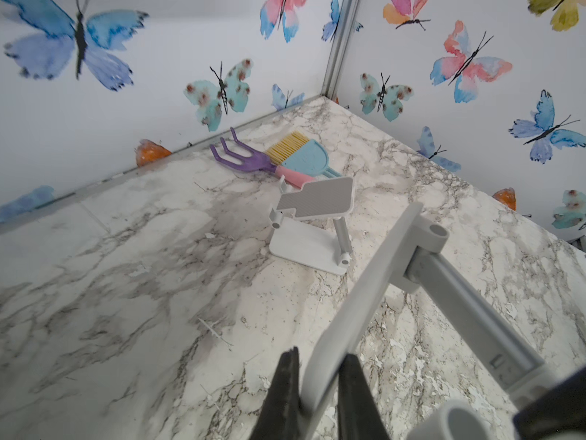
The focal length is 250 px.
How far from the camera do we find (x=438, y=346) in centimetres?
29.6

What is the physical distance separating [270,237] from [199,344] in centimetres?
15.0

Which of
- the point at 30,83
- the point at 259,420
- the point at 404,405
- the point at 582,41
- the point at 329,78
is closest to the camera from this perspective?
the point at 259,420

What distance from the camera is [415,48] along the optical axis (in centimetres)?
56.9

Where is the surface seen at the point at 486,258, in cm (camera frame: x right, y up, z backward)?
(35.0, -6.5, -41.5)

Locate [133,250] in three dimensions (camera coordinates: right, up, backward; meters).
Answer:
(-0.184, -0.034, -0.304)

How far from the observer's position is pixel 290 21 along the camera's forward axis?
50.9 centimetres

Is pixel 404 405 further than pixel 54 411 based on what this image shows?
Yes

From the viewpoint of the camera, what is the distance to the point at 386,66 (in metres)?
0.625

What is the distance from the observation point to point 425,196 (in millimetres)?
492

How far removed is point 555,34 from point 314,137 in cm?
47.7

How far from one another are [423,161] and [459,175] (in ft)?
0.451

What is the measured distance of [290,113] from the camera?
586 mm

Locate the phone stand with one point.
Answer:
(368, 281)

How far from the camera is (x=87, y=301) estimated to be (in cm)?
26.1

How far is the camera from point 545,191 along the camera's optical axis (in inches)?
20.79

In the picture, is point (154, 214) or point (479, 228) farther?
point (479, 228)

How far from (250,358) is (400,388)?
0.166 meters
